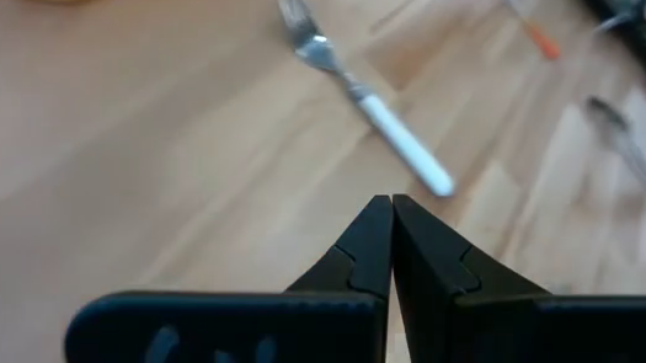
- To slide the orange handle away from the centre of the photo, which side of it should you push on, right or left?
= left
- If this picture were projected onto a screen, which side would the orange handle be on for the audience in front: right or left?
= right
